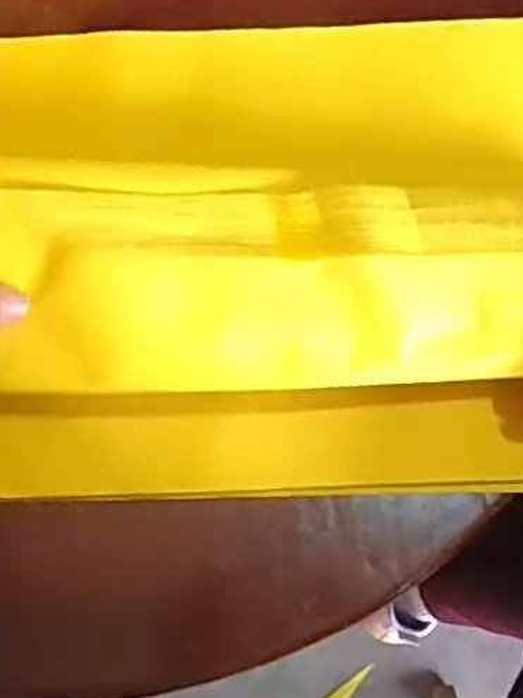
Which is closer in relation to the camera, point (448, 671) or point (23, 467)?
point (23, 467)

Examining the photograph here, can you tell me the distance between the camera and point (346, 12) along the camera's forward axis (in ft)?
1.63

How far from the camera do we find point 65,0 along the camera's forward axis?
1.653ft

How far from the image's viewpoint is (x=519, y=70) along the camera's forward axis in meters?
0.46

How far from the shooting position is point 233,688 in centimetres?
88.2

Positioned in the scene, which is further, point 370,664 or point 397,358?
point 370,664

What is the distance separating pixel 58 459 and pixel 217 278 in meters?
0.14

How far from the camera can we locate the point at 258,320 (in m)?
0.36

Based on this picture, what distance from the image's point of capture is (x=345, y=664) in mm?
895

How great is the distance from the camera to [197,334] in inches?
14.09

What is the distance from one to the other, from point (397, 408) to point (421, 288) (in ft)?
0.28

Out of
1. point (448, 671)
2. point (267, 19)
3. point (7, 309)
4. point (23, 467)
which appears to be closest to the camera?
point (7, 309)

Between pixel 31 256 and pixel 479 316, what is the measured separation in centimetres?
21.2

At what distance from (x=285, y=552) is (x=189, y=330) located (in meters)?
0.15

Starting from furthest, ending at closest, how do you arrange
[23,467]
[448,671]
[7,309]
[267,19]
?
1. [448,671]
2. [267,19]
3. [23,467]
4. [7,309]

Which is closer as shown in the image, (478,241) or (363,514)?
(478,241)

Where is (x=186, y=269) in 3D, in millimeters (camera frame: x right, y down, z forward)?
(-34, -36, 359)

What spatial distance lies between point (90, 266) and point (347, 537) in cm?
20.2

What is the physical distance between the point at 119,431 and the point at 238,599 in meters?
0.11

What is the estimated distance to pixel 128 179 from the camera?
38.9 centimetres

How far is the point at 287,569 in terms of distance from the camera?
0.43 meters

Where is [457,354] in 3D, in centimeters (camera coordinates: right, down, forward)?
(9.2, 0.3, 37.4)

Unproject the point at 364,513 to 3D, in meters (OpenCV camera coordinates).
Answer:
(0.056, 0.090, 0.436)
